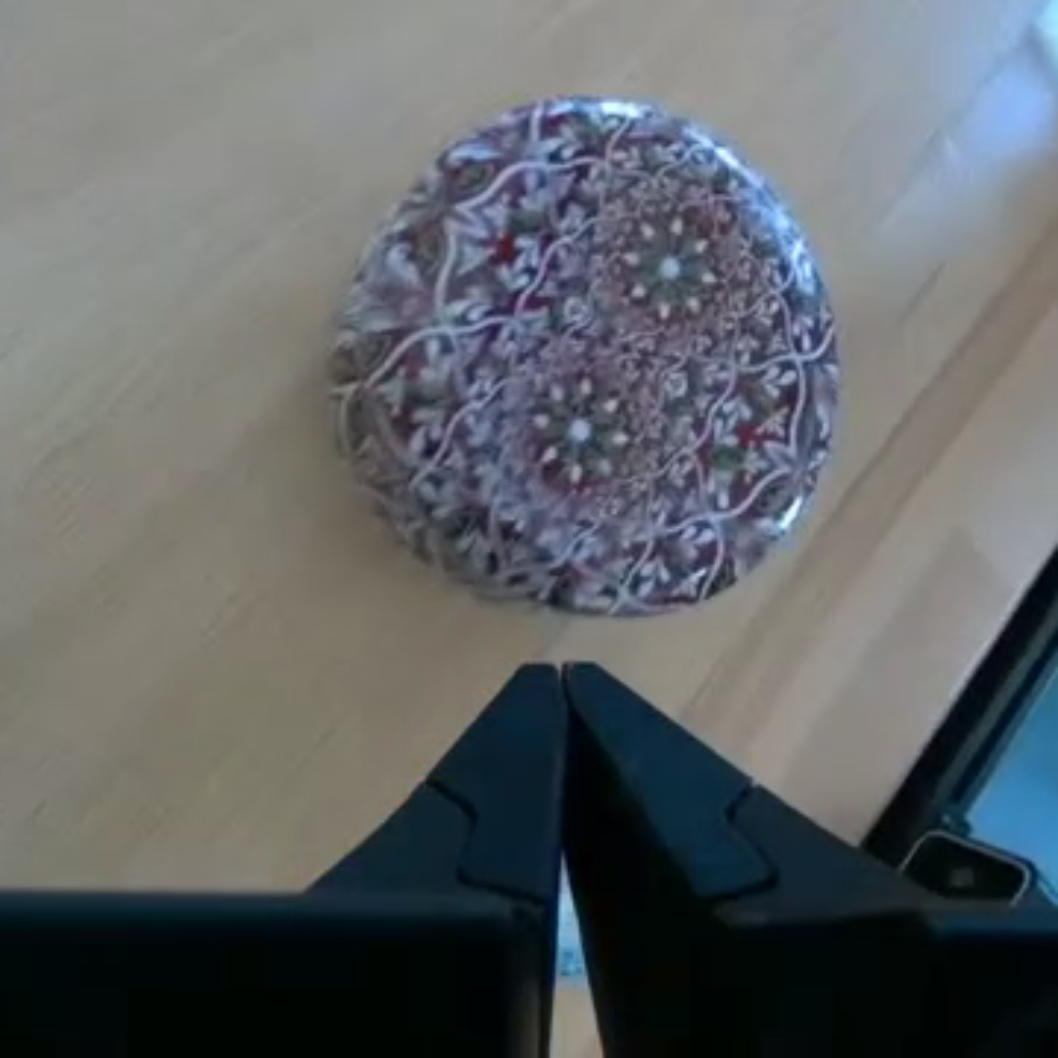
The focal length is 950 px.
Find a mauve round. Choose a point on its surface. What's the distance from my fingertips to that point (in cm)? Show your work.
Where the fingertips would meet: at (552, 704), depth ≈ 11.0 cm
Mauve round: at (589, 354), depth ≈ 10.9 cm
Forward = object depth - fingertip depth = 10.9 - 11.0 = -0.1 cm
Right of the fingertips ≈ 0.4 cm
Down from the fingertips ≈ -4.0 cm
Distance = √(forward² + right² + down²) = √((-0.1)² + 0.4² + (-4.0)²) = 4.0 cm
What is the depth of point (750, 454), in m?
0.12
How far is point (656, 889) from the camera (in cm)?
6.6
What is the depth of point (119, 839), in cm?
12.4
